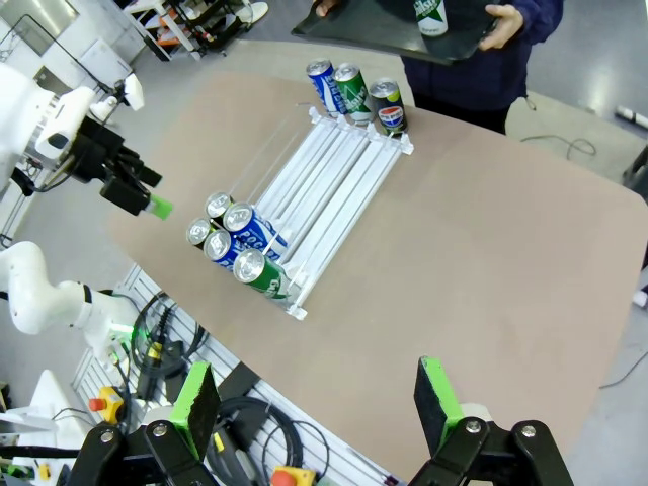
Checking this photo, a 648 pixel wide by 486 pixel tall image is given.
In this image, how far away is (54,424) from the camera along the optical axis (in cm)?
82.4

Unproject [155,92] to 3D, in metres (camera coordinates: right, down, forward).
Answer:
(-1.512, -1.422, 2.838)

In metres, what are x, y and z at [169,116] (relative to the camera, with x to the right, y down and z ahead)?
(-1.207, -1.050, 2.562)

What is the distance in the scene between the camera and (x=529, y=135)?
4.980 feet

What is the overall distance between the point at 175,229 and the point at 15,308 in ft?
1.41

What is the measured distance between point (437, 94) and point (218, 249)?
665 mm

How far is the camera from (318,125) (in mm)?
763

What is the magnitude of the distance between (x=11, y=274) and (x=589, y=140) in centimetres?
220.8

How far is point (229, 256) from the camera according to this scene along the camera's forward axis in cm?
55.3

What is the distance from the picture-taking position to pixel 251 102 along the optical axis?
0.89m

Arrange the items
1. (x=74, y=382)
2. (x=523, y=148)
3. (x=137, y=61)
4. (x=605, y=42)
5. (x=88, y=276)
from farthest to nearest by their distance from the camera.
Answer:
1. (x=137, y=61)
2. (x=88, y=276)
3. (x=605, y=42)
4. (x=74, y=382)
5. (x=523, y=148)

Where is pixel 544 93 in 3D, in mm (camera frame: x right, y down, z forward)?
(1148, -830, 1567)

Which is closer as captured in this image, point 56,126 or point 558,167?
point 56,126

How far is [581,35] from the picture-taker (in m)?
1.61

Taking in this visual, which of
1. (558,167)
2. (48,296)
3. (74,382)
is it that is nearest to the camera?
(558,167)

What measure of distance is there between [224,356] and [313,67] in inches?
25.86

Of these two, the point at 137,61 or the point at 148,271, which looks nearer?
the point at 148,271

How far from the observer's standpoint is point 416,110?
692 millimetres

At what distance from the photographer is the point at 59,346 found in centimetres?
213.3

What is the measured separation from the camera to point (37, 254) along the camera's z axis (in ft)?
2.25

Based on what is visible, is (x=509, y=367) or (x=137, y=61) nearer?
(x=509, y=367)

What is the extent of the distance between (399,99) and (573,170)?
339mm

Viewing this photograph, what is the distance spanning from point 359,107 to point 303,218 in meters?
0.24
